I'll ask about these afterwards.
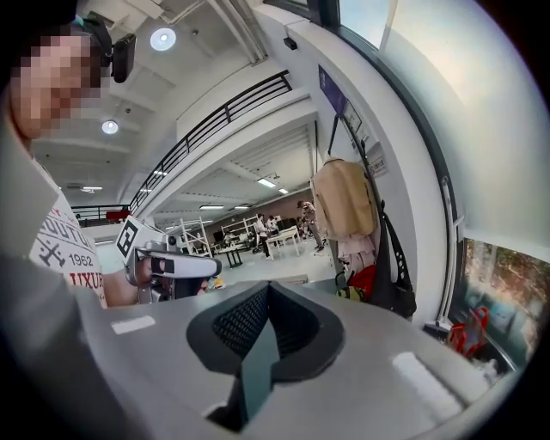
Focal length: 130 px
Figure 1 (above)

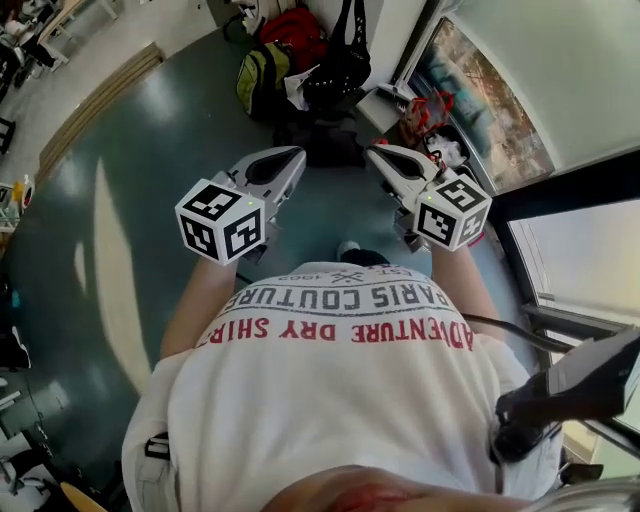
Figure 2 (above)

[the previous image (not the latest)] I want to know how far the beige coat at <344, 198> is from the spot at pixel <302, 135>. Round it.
2.2 metres

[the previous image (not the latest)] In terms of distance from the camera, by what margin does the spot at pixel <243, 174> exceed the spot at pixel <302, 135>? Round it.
0.9 metres

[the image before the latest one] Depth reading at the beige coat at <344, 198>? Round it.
1.1 metres

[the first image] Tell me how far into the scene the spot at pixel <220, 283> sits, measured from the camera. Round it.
3.0 metres

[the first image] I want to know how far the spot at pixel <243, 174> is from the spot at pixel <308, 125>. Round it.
2.1 metres

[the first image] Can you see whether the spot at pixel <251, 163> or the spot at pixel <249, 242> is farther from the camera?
the spot at pixel <249, 242>

